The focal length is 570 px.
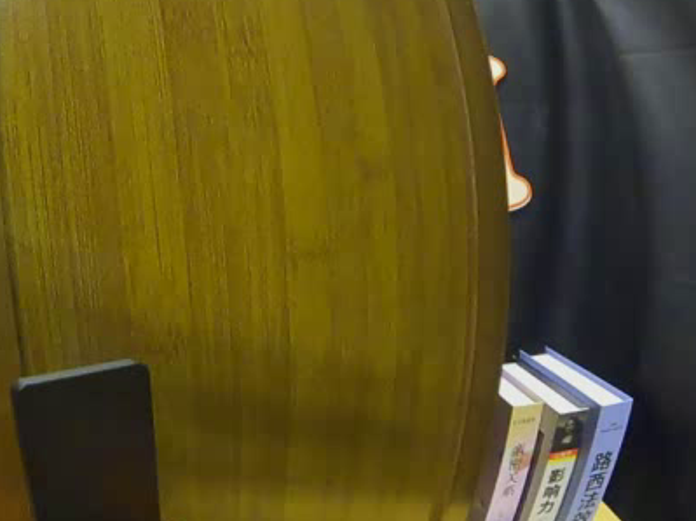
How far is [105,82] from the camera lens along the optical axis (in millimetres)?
126

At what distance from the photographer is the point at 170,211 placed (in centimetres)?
13.9

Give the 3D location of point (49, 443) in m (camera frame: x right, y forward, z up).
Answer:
(-0.058, 0.097, -0.044)

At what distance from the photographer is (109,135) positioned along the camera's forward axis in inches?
5.02

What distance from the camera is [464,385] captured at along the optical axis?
23.1 cm

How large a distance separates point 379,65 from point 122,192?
0.110 m

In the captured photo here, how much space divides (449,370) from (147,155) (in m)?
0.153

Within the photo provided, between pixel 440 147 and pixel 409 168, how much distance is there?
2.1 centimetres

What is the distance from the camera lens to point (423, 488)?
230mm

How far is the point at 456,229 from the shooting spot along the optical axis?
8.68 inches

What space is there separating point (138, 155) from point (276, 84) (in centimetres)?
5.1

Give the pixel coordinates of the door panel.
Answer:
[206, 215]

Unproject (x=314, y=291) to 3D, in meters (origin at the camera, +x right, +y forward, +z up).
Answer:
(-0.010, 0.171, -0.011)

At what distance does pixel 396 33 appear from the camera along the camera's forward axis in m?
0.201

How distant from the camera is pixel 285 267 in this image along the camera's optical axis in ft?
0.535
